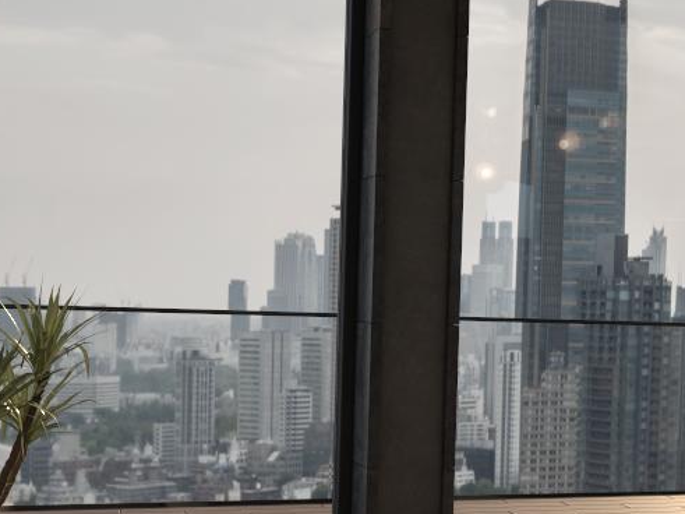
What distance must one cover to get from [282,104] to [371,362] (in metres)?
1.16

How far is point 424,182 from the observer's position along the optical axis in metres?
5.16

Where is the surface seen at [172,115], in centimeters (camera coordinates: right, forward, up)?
(-69, 520, 57)

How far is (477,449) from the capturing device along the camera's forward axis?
546cm

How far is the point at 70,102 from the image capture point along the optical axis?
5.11 m

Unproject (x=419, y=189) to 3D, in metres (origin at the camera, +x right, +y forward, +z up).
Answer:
(0.32, 5.15, 0.28)

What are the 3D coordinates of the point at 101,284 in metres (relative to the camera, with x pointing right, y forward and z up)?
(-0.97, 5.12, -0.12)

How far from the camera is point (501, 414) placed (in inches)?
216

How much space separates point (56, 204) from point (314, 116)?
43.9 inches

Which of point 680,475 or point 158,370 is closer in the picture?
point 158,370

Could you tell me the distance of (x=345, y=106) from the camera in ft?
17.6

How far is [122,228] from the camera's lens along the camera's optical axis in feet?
16.9

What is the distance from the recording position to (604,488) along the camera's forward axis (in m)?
5.60

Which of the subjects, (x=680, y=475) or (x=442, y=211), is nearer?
(x=442, y=211)

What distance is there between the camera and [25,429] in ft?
13.7

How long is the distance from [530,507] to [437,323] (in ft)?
3.42

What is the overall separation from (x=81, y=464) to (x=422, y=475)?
1.39 meters

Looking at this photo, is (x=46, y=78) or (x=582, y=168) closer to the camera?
(x=46, y=78)

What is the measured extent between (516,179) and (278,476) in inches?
66.4

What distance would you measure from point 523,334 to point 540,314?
12cm

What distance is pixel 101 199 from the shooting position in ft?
16.8
